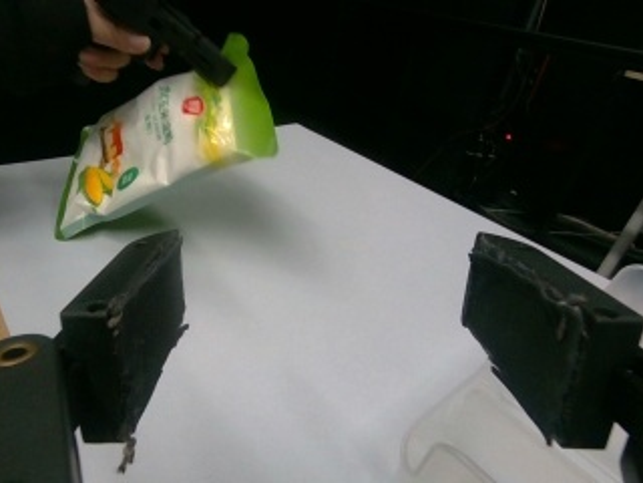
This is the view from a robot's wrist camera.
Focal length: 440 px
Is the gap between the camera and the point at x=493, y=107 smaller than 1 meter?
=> No
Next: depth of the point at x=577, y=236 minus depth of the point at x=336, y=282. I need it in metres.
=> 1.612 meters
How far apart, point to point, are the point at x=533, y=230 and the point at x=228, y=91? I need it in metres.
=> 1.873 meters
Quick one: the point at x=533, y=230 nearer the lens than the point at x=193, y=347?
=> No
